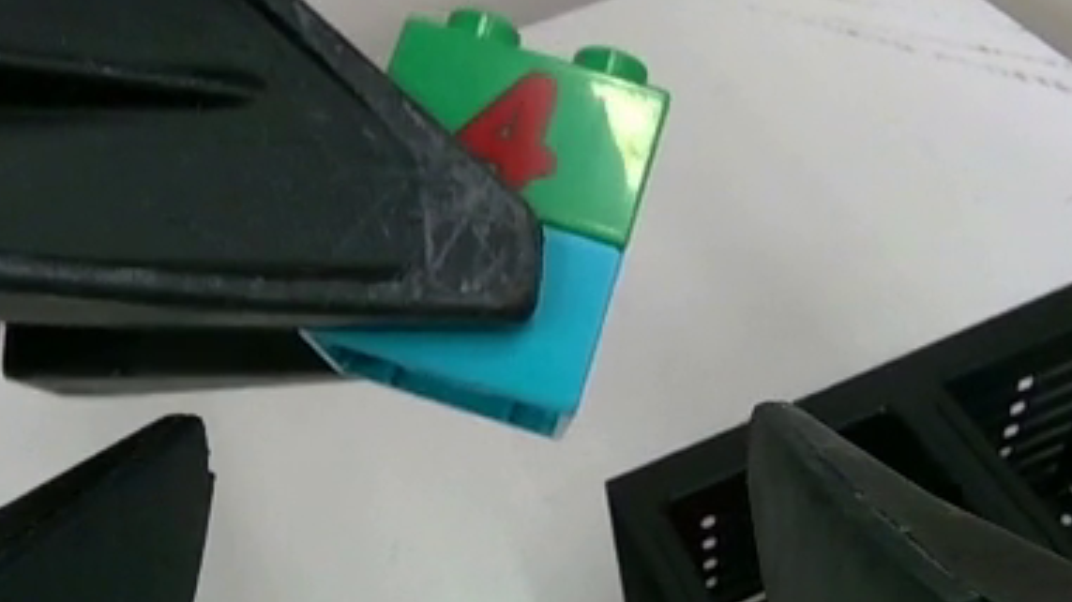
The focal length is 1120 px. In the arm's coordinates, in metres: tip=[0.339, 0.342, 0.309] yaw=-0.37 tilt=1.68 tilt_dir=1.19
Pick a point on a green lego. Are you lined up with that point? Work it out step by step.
Green lego: at (572, 127)
Spot straight below the gripper: (478, 432)
Error right in the image ≈ 0.016 m
Error up in the image ≈ 0.007 m
Image right, in the arm's axes = (cos(yaw), sin(yaw)) = (cos(-0.37), sin(-0.37)) = (0.932, -0.362)
Image up, in the arm's axes = (-sin(yaw), cos(yaw)) = (0.362, 0.932)
Move = error right × image right + error up × image up = 0.016 × (0.932, -0.362) + 0.007 × (0.362, 0.932) = (0.017, 0.001) m
Goal = tip + move = (0.339, 0.342) + (0.017, 0.001) = (0.356, 0.343) m
Distance to move = √(0.017² + 0.001²) = 0.017 m
Lined up (within 0.02 m)? 0.017 < 0.02, so yes
